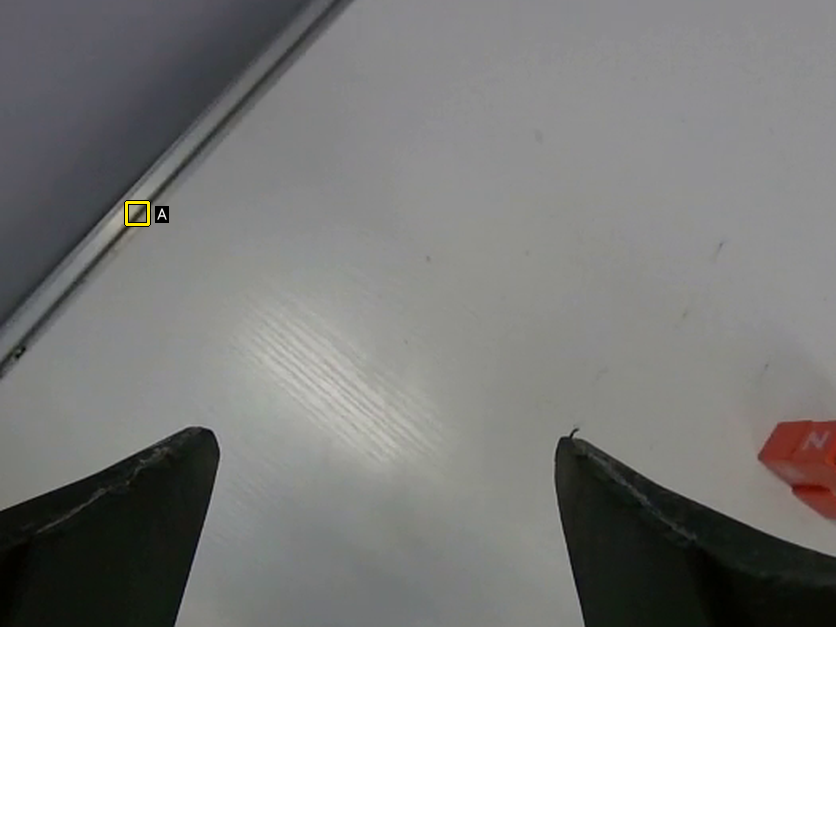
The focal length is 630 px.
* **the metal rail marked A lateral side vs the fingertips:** left
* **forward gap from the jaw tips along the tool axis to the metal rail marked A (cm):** 24.4
